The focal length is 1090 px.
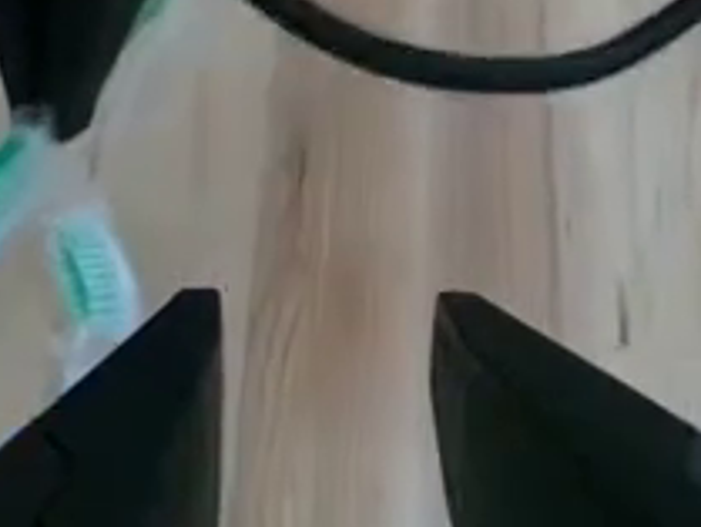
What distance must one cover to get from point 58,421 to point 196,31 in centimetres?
23.9

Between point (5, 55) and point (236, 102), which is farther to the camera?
point (236, 102)

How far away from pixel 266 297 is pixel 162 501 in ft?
0.68

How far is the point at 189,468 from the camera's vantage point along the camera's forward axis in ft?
0.26

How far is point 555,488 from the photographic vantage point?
7.7 centimetres

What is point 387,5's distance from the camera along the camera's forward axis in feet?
1.02

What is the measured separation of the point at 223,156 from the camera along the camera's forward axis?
28.8 cm

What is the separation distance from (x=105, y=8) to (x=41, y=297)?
9.4 centimetres

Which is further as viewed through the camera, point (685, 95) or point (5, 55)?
point (685, 95)

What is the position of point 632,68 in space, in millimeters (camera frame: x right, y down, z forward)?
(79, -55, 314)

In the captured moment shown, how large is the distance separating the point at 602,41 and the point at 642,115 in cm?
2.5

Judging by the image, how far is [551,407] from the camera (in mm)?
81

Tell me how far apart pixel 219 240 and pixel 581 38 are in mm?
121

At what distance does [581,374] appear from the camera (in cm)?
8.8

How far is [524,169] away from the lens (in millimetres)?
298

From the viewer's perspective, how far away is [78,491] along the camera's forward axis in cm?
6.7

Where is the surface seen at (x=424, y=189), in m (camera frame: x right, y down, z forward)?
(0.019, -0.020, 0.292)

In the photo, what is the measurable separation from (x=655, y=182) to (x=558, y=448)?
0.24 metres

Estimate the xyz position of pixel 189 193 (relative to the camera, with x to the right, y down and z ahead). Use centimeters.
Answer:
(-4.3, -1.9, 28.3)

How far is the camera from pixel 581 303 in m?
0.28
